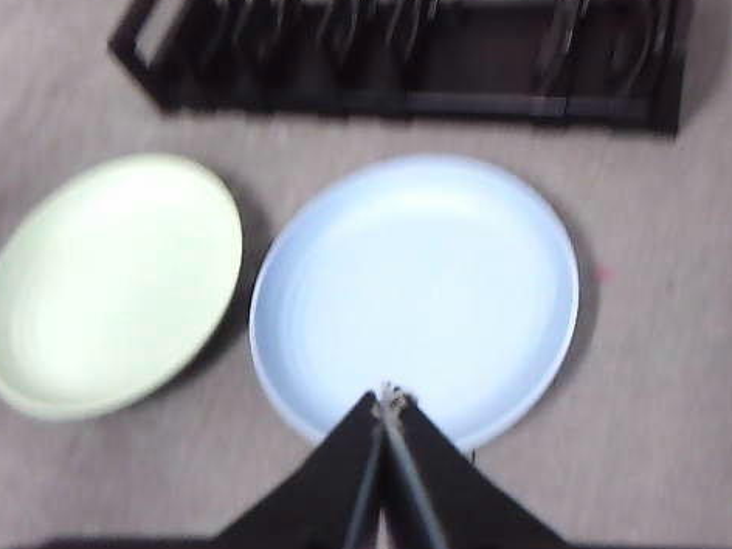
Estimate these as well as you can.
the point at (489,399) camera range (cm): 39.5
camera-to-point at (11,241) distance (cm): 52.5
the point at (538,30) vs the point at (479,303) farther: point at (538,30)
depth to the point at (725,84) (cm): 44.2
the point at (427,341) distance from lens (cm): 42.3
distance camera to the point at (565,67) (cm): 46.2
